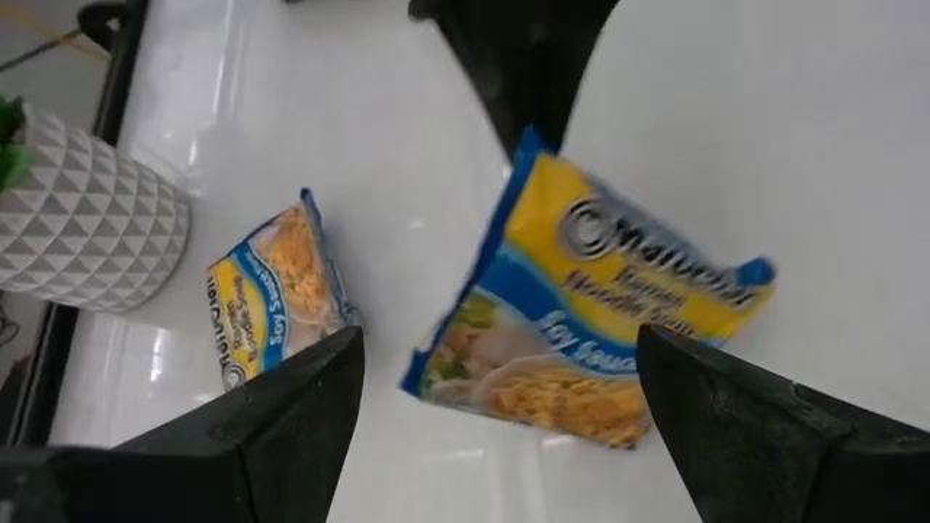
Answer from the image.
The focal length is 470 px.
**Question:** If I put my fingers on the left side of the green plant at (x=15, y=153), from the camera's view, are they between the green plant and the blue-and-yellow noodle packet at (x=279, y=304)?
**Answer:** no

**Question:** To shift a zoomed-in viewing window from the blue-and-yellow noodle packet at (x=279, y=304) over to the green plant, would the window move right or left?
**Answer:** left

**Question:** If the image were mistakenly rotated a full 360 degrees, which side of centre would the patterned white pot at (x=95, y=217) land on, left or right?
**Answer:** left

